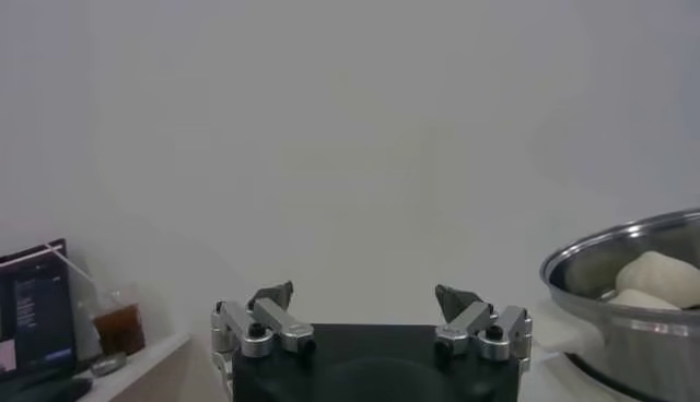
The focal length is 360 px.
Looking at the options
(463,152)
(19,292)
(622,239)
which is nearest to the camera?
(622,239)

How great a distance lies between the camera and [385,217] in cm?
65.7

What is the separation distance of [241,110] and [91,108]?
301 mm

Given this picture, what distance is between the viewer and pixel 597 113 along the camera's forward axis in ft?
2.007

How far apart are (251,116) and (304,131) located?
0.104m

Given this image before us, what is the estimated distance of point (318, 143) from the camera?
65.6cm

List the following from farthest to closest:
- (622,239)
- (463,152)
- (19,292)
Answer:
(19,292)
(463,152)
(622,239)

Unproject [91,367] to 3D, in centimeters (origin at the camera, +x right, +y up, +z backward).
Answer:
(-43.0, -27.3, -58.8)

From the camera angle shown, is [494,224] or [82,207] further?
[82,207]

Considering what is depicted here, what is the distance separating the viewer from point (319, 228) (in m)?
0.668

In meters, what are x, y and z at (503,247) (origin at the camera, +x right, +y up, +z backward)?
(0.272, -0.081, -0.643)

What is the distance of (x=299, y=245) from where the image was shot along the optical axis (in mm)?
674

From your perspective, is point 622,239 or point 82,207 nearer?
point 622,239

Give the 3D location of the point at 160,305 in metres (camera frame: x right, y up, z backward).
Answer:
(-0.379, -0.203, -0.706)

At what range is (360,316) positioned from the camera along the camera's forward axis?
2.216ft

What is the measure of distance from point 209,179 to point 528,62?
611 mm

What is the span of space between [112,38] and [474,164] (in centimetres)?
71.6

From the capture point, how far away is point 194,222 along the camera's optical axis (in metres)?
0.687

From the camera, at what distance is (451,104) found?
632mm

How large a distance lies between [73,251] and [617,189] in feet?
3.368

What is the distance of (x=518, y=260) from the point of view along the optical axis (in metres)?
0.643

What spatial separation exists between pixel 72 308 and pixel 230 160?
426 millimetres
